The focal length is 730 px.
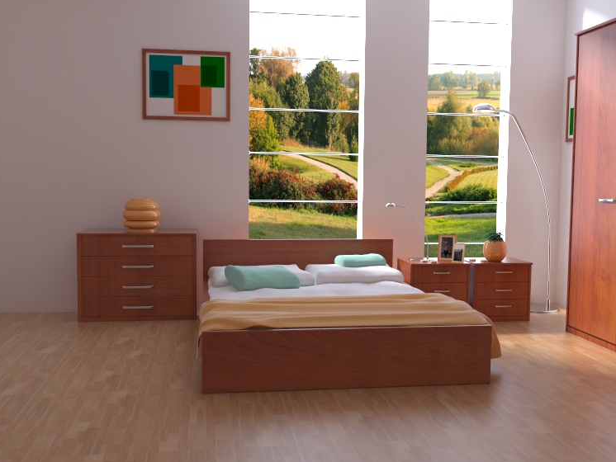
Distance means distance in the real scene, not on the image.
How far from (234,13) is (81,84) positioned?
1.25 metres

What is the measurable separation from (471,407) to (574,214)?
208 centimetres

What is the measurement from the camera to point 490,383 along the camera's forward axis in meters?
3.65

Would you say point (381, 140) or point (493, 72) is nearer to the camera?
point (381, 140)

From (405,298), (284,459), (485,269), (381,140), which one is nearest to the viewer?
(284,459)

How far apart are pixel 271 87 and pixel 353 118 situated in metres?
0.92

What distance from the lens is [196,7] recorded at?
5.47 m

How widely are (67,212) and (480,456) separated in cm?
380

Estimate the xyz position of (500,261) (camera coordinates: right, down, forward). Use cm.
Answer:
(140, 22, 527)

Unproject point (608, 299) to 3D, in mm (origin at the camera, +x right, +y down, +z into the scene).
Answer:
(1828, 419, 4402)

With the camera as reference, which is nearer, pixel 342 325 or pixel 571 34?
pixel 342 325

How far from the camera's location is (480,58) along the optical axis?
765cm

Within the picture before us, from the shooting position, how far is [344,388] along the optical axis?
11.6 ft

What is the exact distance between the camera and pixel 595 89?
4559mm

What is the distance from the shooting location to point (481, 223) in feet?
25.5

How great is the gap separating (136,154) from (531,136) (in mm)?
3125

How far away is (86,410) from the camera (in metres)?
3.20

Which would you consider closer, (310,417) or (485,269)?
(310,417)

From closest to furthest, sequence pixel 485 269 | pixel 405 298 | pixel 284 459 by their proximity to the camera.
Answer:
pixel 284 459 < pixel 405 298 < pixel 485 269

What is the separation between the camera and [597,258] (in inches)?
179

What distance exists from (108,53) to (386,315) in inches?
121

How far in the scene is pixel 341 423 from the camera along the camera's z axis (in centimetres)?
304

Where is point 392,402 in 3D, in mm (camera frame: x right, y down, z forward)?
(387, 784, 3336)
